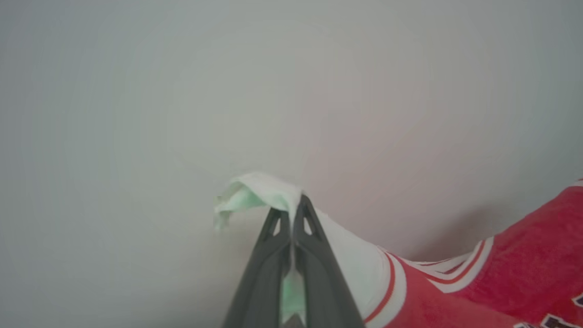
Determine whether point 158,271 is positioned at a distance of less than 0.1 m from the camera.
no
How far back from the lens is point 486,97? No need to be exact.
0.23 m
Tell me how far into the scene point 23,32 sits, measured from the camera. No need to be exact.
0.14 m
Estimate depth: point 305,47. No need to be exact.
0.18 m
How far is point 202,249 away from point 23,32? No need to be exact.
0.20 m
Which is nearer to the camera, would you say: point 574,156 or point 202,249?
point 202,249
